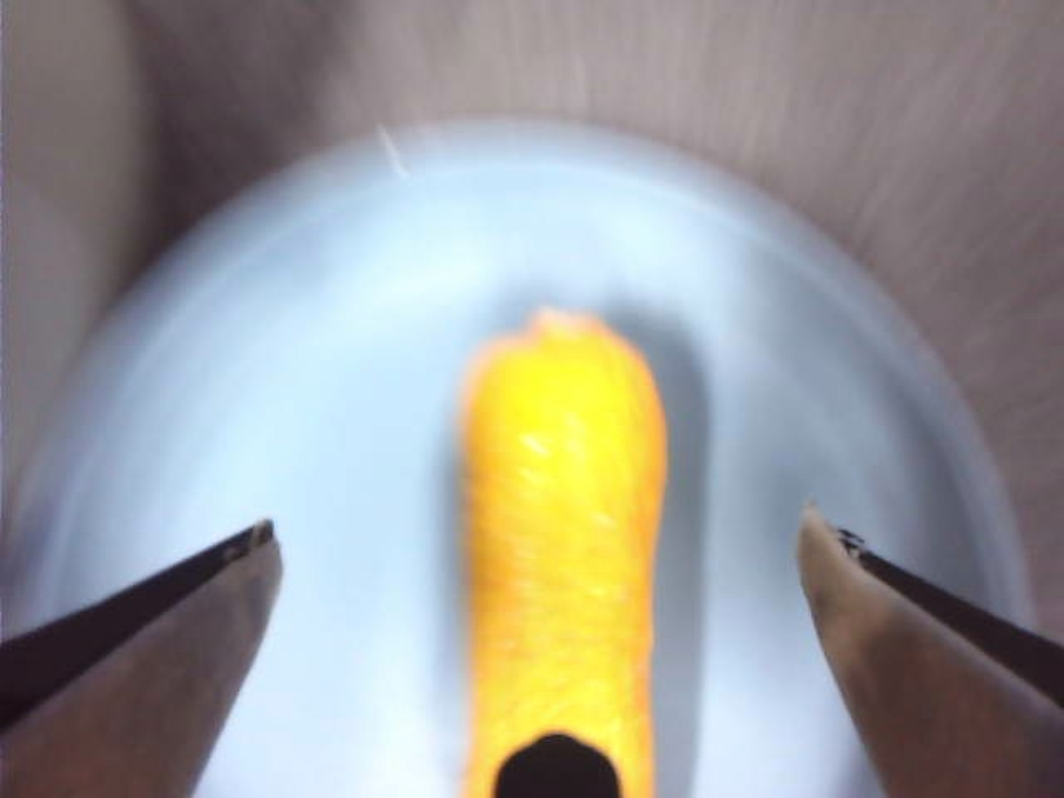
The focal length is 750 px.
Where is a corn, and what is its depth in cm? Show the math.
Location: (561, 582)
Edges: (562, 316), (562, 733)
Size in the image = 733 - 316 = 417 px
Real size: about 7.3 cm
Depth = focal length * real size / size in the image = 750 * 7.3 / 417 = 13.1 cm
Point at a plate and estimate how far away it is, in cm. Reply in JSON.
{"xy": [298, 381], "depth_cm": 17.9}
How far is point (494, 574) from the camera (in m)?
0.131
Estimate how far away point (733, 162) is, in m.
0.172
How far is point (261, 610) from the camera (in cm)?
11.1
